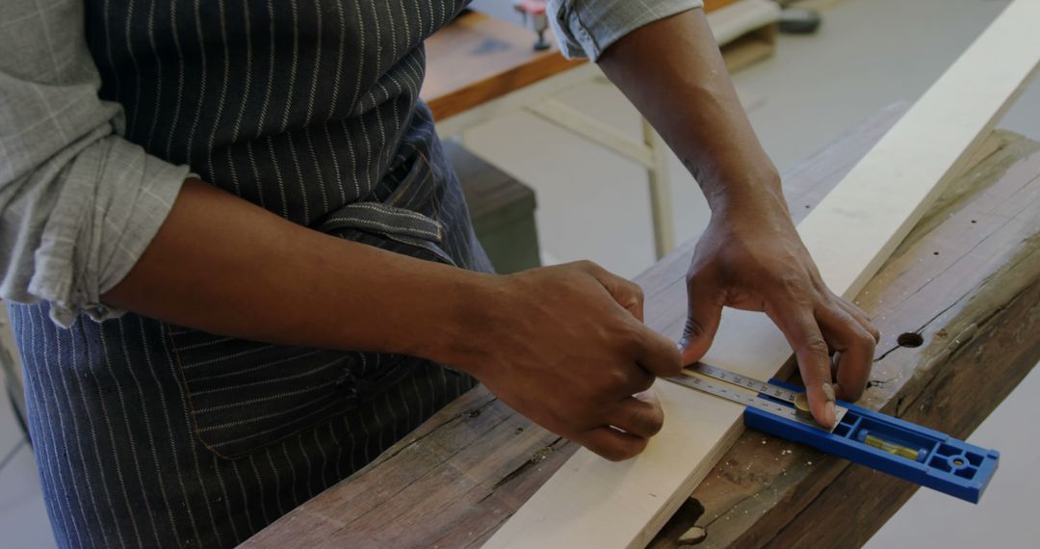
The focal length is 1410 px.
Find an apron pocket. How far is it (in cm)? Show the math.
Pixel: (271, 387)
Opposite edges: (185, 391), (405, 373)
Apparent size = sqrt((405 - 185)**2 + (391 - 373)**2) = 221 px
Real size ~ 16.9 cm
Distance from the camera = focal length * real size / apparent size = 1410 * 16.9 / 221 = 107.8 cm
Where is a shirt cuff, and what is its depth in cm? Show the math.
Pixel: (101, 224)
Opposite edges: (51, 318), (143, 149)
Apparent size = sqrt((143 - 51)**2 + (318 - 149)**2) = 192 px
Real size ~ 12.1 cm
Distance from the camera = focal length * real size / apparent size = 1410 * 12.1 / 192 = 88.9 cm
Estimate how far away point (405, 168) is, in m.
1.132
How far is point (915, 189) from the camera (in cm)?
126.8
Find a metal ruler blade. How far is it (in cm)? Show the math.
Pixel: (744, 395)
Opposite edges: (665, 379), (841, 420)
Apparent size = sqrt((841 - 665)**2 + (420 - 379)**2) = 181 px
Real size ~ 13.5 cm
Distance from the camera = focal length * real size / apparent size = 1410 * 13.5 / 181 = 105.2 cm
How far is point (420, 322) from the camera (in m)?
0.954
